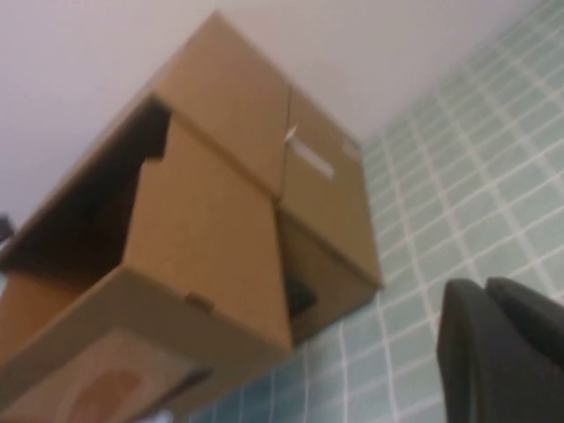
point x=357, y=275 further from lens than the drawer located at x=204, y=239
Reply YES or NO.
YES

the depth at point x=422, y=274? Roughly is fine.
18in

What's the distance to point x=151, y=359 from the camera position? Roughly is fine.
14in

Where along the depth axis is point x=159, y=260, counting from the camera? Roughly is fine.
12in

